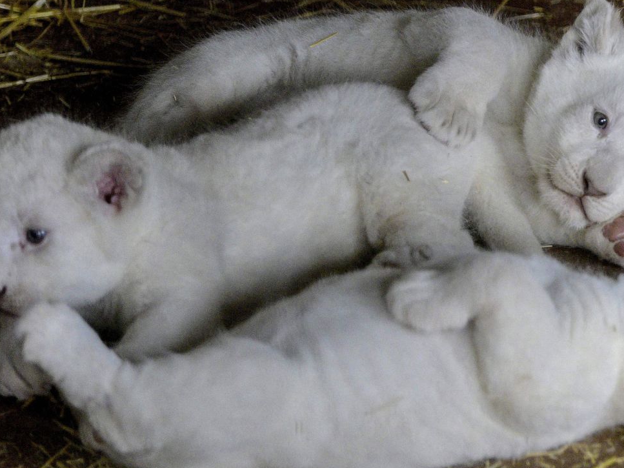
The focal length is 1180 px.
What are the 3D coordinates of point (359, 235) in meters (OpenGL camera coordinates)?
(0.19, -0.01, -4.74)

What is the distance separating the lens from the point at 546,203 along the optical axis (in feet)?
16.5

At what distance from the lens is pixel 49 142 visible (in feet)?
13.6

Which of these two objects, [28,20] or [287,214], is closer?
[287,214]

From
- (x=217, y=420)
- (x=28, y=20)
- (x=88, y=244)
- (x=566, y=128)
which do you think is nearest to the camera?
(x=217, y=420)

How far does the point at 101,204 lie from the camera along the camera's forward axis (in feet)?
13.5

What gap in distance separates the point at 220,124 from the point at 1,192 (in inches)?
63.4

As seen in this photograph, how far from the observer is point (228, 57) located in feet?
18.4

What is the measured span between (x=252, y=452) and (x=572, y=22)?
4.13 metres

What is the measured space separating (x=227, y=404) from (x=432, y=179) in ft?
5.51

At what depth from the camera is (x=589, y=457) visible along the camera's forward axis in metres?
3.86

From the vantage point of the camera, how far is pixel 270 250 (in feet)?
14.8

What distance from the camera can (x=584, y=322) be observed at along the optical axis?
3.68m

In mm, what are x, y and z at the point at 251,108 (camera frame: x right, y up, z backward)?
(-281, 580, -5450)

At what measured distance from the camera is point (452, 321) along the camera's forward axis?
11.8 feet

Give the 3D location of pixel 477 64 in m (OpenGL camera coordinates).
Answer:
(0.73, 0.75, -5.14)

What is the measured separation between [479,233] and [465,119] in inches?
21.9

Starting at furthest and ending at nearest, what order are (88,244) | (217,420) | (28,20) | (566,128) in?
(28,20), (566,128), (88,244), (217,420)

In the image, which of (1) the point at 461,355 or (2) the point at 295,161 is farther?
(2) the point at 295,161

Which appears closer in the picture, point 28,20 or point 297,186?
point 297,186

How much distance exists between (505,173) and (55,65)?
2.77 meters

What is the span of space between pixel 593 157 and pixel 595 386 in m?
1.48

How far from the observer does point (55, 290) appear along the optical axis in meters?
4.05
